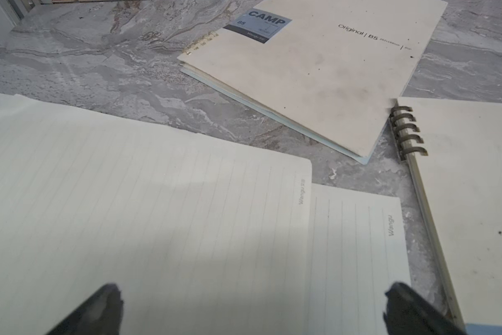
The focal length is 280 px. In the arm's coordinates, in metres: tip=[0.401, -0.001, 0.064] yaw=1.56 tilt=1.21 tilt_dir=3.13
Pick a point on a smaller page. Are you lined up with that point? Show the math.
Smaller page: pixel (355, 252)
Going straight down, the gripper lands at: (258, 334)
Gap right in the picture ≈ 0.056 m
Gap up in the picture ≈ 0.036 m
Picture right, in the arm's axes = (cos(yaw), sin(yaw)) = (cos(1.56), sin(1.56)) = (0.011, 1.000)
Picture up, in the arm's axes = (-sin(yaw), cos(yaw)) = (-1.000, 0.011)
Move = gap right × picture right + gap up × picture up = 0.056 × (0.011, 1.000) + 0.036 × (-1.000, 0.011) = (-0.035, 0.056) m
New position = tip + move = (0.401, -0.001) + (-0.035, 0.056) = (0.366, 0.055) m
Length of the move = √((-0.035)² + 0.056²) = 0.066 m
Lined up (within 0.02 m)? 0.066 ≥ 0.02, so no
